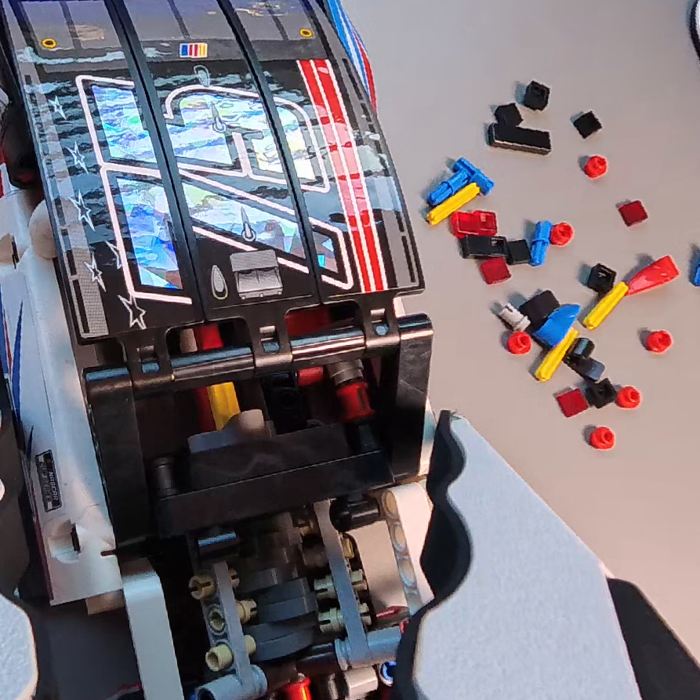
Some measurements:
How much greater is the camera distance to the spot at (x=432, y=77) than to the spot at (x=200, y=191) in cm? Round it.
14
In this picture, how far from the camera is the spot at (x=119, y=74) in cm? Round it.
13
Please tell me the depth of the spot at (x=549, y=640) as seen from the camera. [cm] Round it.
8
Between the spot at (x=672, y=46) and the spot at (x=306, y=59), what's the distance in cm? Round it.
22
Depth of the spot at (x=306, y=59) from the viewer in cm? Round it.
15
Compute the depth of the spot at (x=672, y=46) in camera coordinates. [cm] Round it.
32
